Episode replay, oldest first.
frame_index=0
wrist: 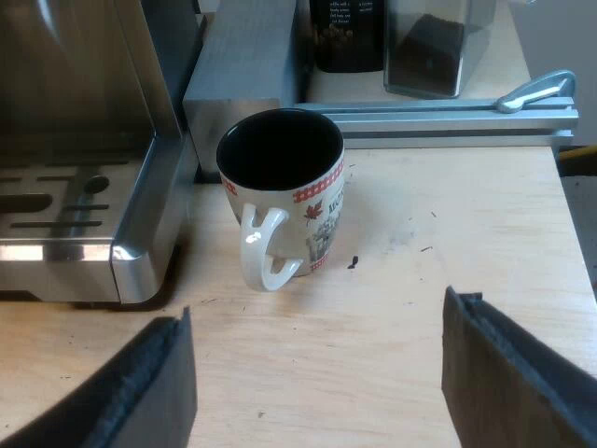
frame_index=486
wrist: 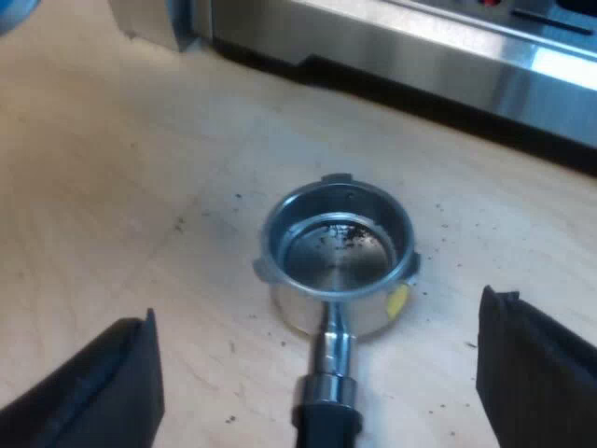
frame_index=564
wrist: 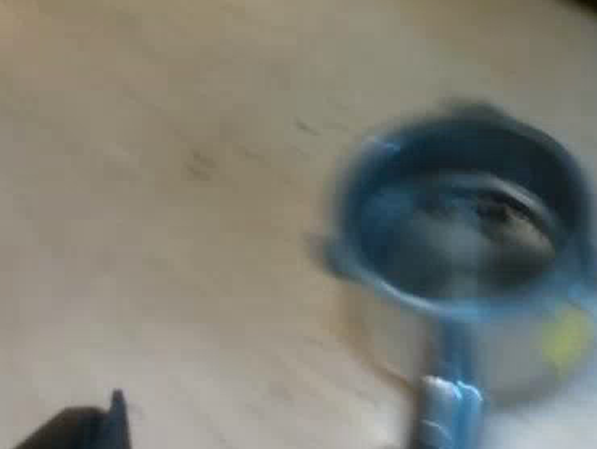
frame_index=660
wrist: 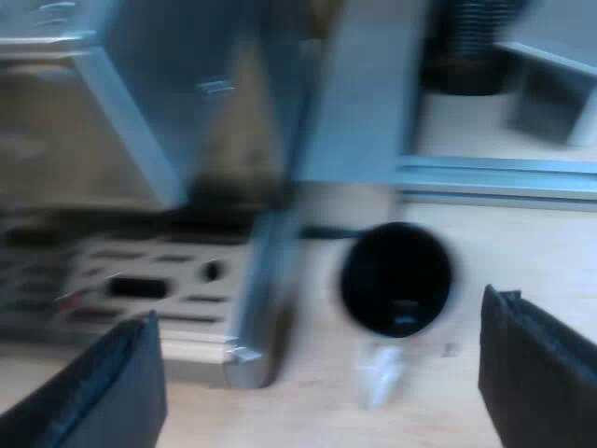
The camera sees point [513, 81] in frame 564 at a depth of 11.3 inches.
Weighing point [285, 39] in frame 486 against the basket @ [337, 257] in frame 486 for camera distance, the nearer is the basket @ [337, 257] in frame 486.
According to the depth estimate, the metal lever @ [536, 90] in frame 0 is 18.9 inches from the camera.
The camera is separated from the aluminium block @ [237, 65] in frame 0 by 18.7 inches.
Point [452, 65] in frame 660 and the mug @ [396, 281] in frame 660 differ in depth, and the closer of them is the mug @ [396, 281] in frame 660.
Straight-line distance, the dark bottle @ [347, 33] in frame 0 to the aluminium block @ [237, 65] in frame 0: 5.6 inches.
